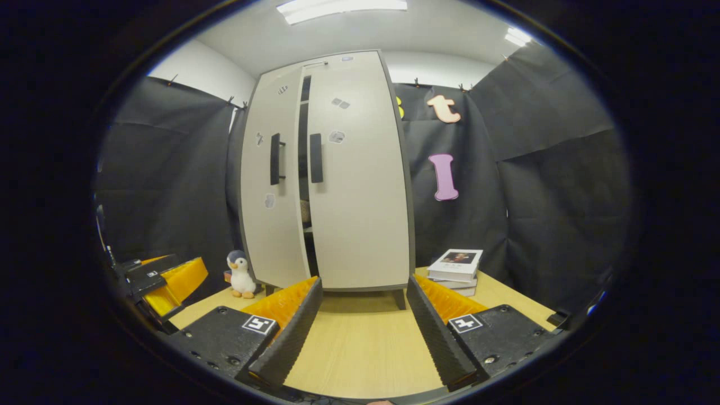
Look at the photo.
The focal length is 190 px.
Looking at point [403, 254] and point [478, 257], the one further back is point [478, 257].
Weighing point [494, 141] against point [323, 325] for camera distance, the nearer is point [323, 325].
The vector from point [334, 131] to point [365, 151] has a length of 10.3 cm.
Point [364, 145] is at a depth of 43.4 cm.
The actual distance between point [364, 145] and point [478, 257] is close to 64.1 cm.
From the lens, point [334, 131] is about 43.5 cm away.
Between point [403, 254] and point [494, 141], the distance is 102.7 cm.
